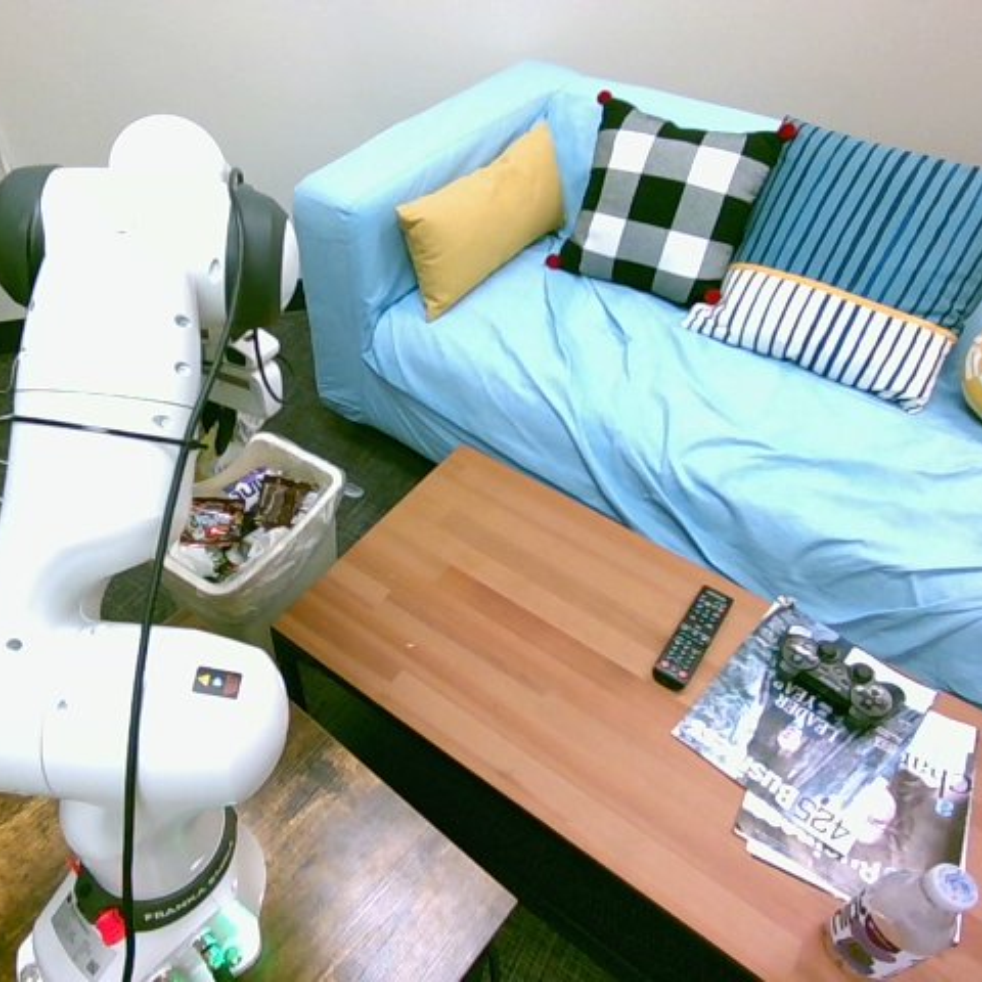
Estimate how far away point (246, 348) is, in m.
1.063
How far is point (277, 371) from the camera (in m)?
1.099
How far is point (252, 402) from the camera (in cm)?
110.2
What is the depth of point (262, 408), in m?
1.095
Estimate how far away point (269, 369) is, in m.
1.088
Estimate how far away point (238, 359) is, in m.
1.056
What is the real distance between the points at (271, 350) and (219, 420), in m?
0.148
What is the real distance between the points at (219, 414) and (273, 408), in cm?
9.9
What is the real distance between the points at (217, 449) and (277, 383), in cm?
16.5
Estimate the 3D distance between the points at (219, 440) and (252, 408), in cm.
10.7
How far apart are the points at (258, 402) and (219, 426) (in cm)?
10.5
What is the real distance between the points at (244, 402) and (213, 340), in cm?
15.6
